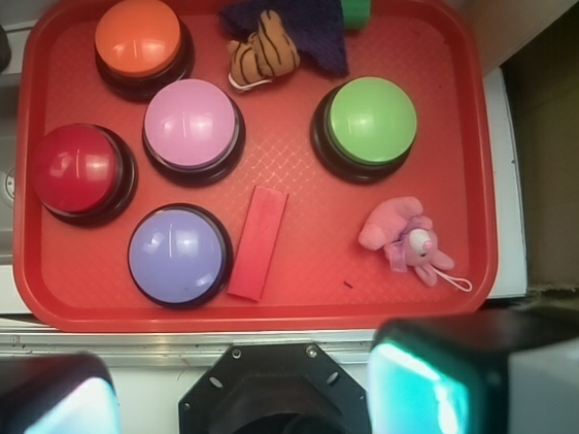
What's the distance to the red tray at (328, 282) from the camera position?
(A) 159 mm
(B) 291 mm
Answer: B
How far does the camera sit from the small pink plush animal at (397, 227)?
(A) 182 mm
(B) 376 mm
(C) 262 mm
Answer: C
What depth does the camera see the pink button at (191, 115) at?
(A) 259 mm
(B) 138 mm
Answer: A
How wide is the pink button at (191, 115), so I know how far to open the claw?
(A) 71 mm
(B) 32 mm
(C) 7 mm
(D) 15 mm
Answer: A
